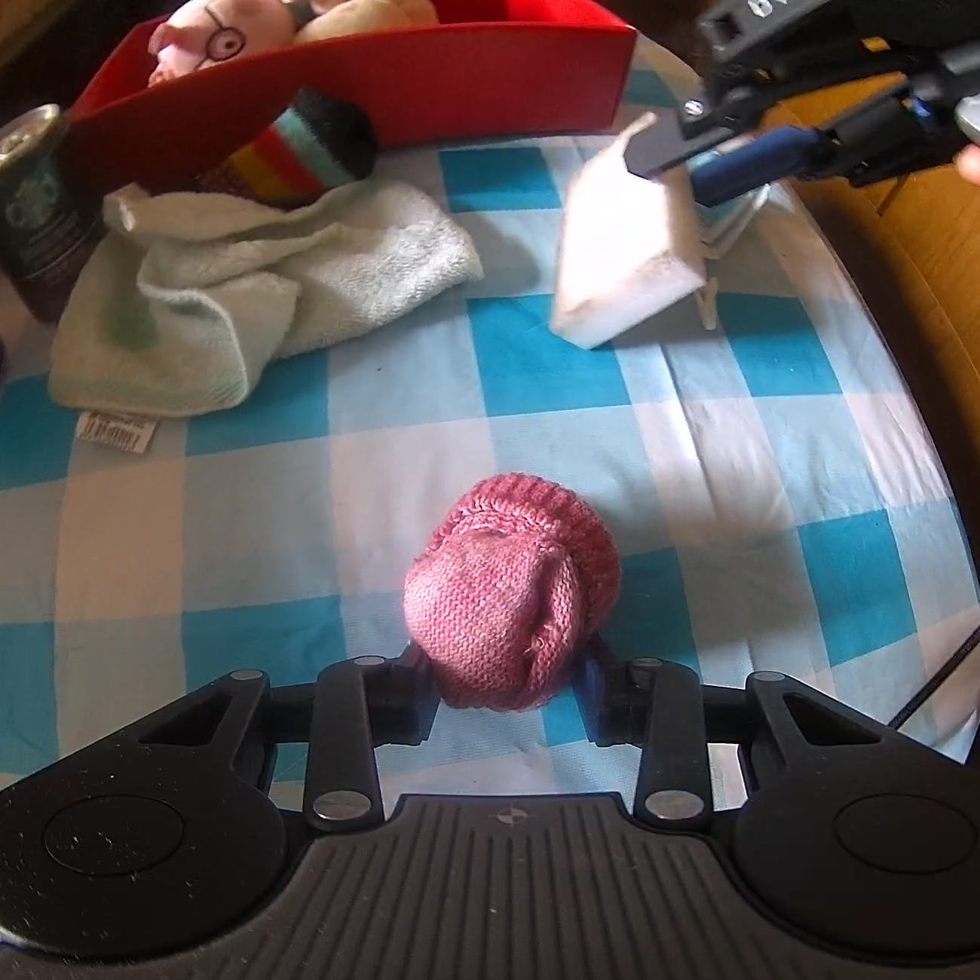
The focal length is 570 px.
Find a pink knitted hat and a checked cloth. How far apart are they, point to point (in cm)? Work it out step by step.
Pink knitted hat: at (506, 596), depth ≈ 11.3 cm
Checked cloth: at (589, 393), depth ≈ 19.3 cm
Gap in the image plane ≈ 6.5 cm
Depth gap = 19.3 − 11.3 = 8.0 cm
Total distance = √(gap in the image plane² + depth gap²) = √(6.5² + 8.0²) = 10.3 cm
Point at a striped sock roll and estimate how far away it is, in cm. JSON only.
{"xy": [317, 144], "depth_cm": 17.8}
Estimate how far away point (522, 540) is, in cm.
11.9
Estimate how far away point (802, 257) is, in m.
0.23
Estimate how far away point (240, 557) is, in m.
0.15
